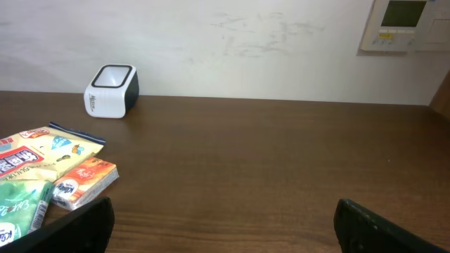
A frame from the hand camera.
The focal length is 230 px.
Tell the distance of the fingers tips to the snack packet seen at <44, 150>.
roughly 15.1 in
Does the small packet seen at <86, 180> lie left or right of the jaws?
left
